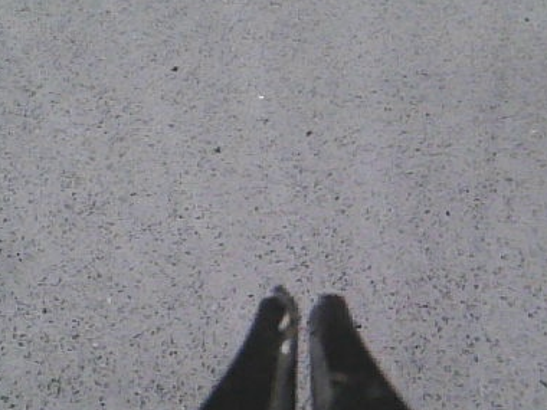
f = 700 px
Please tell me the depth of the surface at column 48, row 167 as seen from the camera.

459mm

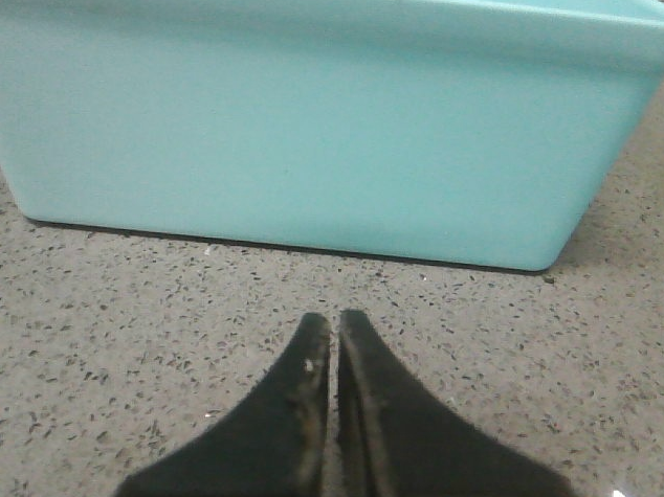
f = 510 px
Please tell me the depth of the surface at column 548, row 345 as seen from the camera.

188mm

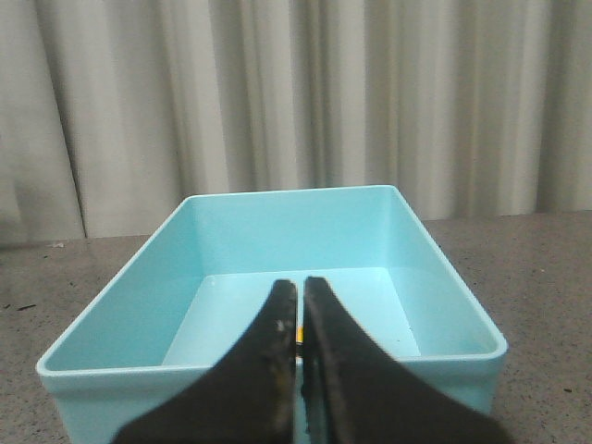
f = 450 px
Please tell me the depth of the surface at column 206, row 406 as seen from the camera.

58mm

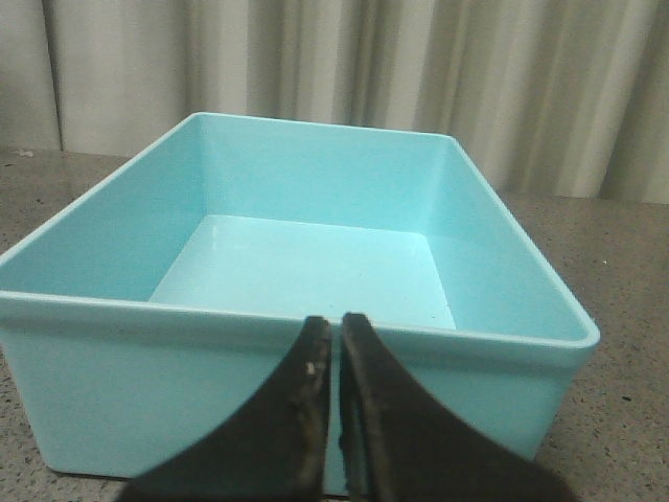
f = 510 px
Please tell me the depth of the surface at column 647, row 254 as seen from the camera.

535mm

